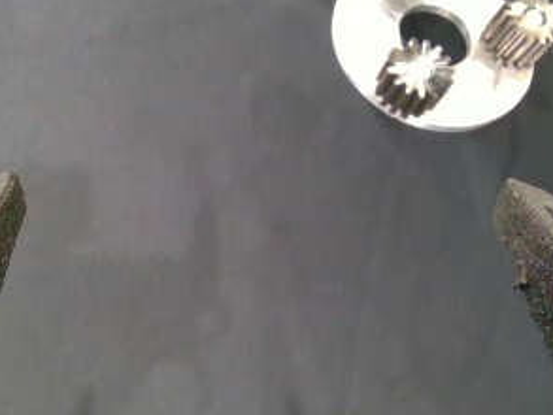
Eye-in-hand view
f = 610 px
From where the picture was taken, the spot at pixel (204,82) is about 380 mm away.
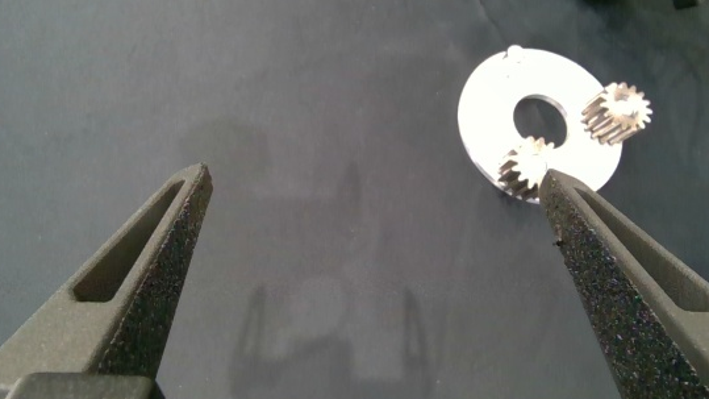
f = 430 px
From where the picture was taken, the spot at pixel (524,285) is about 318 mm away.
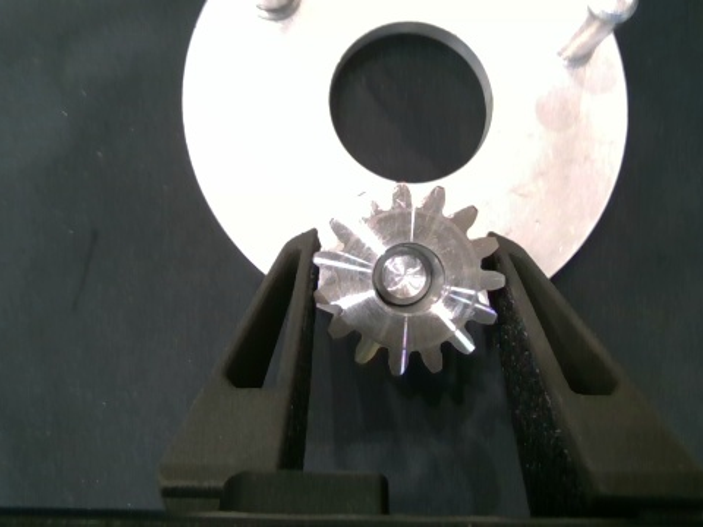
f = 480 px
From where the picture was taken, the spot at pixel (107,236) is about 140 mm away.
